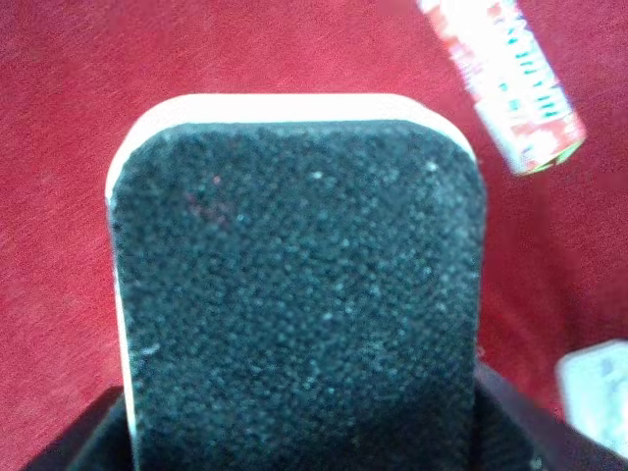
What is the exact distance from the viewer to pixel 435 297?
0.09 metres

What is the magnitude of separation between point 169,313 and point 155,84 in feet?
0.69

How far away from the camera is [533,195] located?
0.913 ft

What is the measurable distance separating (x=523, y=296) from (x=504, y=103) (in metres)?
0.09

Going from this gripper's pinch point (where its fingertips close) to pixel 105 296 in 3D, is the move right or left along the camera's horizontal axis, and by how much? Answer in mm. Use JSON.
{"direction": "left", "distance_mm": 101}

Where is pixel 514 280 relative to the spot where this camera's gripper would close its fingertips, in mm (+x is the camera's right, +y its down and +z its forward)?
(88, -11, 158)

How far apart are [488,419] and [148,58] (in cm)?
22.4

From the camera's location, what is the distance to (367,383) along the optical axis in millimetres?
90

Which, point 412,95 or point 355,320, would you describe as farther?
point 412,95

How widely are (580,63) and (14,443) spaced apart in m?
0.31

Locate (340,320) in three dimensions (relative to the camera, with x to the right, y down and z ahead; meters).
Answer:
(0.003, 0.012, 0.087)

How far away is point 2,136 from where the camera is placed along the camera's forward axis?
266 millimetres

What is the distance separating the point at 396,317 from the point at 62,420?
239 millimetres

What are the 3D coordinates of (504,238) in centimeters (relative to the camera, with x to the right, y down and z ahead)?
(8.7, 0.0, 28.0)

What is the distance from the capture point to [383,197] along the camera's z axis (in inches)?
3.33

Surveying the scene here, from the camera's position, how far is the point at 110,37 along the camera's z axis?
0.872ft

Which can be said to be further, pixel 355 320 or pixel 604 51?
pixel 604 51

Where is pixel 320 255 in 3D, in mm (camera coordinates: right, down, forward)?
(0, 2, 84)

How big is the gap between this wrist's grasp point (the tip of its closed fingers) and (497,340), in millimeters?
180

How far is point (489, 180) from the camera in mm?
277

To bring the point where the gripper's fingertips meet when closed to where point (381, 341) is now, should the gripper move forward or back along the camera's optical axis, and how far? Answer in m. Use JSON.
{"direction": "back", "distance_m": 0.034}

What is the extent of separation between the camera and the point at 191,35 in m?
0.27

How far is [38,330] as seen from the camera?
0.27 m

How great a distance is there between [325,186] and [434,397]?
1.45 inches
